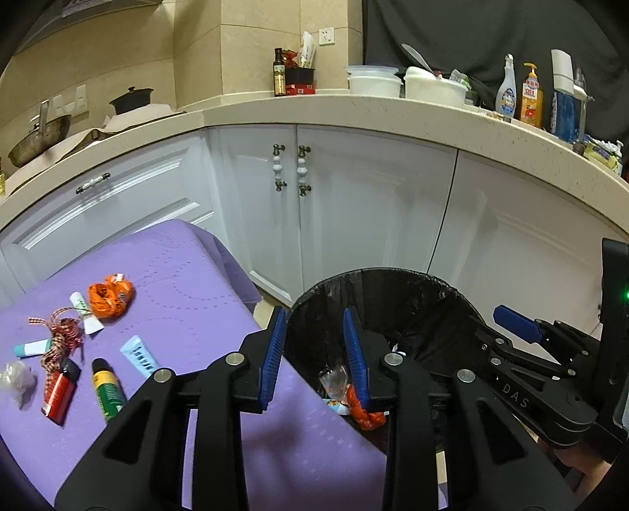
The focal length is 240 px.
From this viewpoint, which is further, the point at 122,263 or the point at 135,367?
the point at 122,263

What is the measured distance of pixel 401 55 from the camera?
707 millimetres

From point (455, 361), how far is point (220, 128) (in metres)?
0.837

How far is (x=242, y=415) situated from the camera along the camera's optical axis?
0.131 m

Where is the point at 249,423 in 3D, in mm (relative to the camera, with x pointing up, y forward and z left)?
(-110, 126, 44)

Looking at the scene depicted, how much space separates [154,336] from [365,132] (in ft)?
1.458

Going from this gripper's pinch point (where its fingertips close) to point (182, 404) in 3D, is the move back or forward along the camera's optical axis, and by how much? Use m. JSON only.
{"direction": "back", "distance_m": 0.069}

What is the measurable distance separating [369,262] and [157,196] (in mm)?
675

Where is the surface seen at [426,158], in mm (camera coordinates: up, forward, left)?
(163, 359, -186)

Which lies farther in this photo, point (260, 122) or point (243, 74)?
point (243, 74)

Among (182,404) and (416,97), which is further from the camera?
(416,97)

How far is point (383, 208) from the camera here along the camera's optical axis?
0.465m

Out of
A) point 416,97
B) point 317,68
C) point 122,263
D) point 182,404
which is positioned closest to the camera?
point 182,404

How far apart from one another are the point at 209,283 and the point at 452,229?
1.306ft

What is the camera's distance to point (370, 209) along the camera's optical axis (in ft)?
1.597

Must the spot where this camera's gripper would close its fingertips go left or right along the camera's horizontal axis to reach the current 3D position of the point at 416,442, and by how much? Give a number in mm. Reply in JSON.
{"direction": "right", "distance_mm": 25}

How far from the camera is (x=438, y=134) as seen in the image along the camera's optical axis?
30.0cm

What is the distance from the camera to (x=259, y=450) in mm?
111

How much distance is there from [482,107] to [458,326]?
2.688 feet

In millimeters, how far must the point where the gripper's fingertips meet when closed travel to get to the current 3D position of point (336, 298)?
225

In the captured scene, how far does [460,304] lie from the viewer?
0.304 meters

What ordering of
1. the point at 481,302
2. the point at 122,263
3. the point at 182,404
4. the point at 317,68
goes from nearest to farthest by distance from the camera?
the point at 182,404 → the point at 122,263 → the point at 481,302 → the point at 317,68

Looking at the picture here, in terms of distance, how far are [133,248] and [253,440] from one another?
0.321m

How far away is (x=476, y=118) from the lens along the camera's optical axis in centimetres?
24.8

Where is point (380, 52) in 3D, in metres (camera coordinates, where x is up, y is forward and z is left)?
(0.877, 0.758, -0.278)

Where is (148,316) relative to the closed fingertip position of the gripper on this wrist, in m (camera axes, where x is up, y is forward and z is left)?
(-0.027, 0.062, 0.166)

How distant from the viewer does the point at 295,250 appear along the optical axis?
711mm
